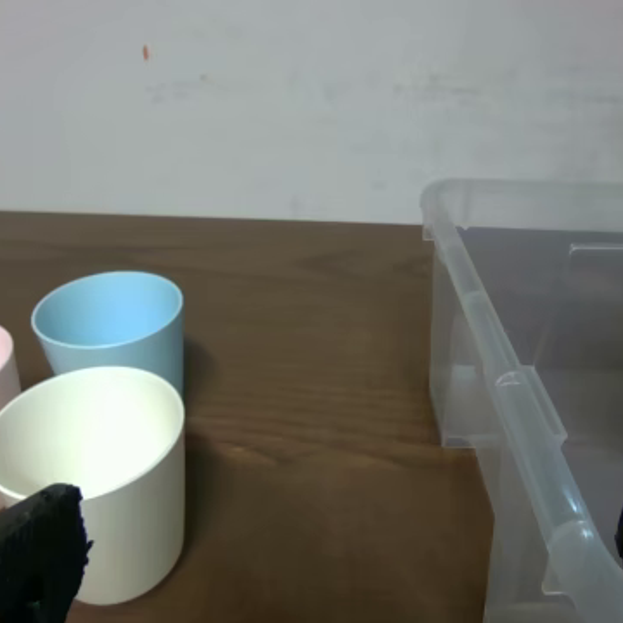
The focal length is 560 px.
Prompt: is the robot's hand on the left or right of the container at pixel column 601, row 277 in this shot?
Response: Left

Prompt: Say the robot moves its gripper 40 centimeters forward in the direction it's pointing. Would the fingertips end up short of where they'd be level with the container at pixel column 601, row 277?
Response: No

